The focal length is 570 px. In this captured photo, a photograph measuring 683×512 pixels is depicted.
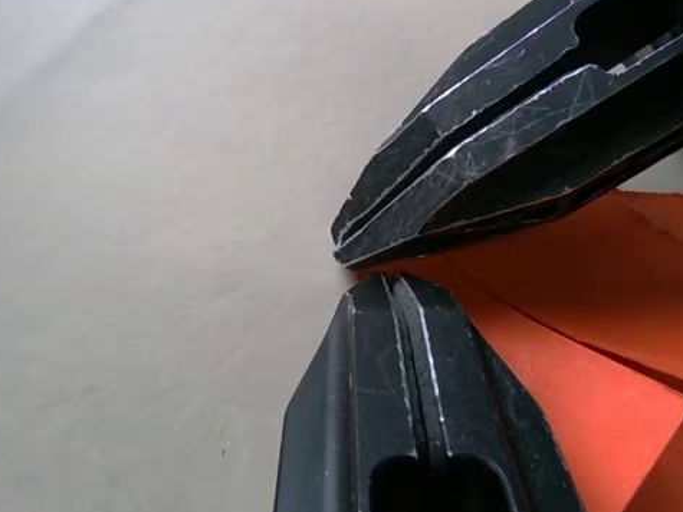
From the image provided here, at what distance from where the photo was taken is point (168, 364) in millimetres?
94

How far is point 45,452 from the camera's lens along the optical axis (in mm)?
87

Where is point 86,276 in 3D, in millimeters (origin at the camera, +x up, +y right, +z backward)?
(-4, -45, -101)

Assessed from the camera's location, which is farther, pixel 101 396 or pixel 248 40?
pixel 248 40

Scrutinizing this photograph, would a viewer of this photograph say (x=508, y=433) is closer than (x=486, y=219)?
Yes

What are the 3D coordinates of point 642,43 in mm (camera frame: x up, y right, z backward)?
(34, 48, -88)

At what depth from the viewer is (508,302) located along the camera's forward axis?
3.91 inches

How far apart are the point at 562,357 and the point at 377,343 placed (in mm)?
39

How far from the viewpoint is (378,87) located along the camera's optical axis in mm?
125

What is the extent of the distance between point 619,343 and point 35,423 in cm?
9.5

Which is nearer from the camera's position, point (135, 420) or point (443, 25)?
point (135, 420)

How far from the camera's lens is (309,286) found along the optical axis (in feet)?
0.338

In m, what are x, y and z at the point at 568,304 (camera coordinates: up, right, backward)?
(-0.008, 0.039, -0.097)

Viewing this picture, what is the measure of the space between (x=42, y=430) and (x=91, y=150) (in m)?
0.055

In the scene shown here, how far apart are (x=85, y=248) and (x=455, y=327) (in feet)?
0.227

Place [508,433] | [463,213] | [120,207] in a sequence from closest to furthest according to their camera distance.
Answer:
[508,433]
[463,213]
[120,207]

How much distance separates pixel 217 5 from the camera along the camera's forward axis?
0.438 feet

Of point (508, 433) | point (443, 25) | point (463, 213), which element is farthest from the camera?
point (443, 25)

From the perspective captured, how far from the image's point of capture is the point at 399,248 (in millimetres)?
94

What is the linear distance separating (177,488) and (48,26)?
4.16 inches

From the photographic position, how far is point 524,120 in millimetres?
82

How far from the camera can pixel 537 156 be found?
0.082m

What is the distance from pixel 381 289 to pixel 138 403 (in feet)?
0.143
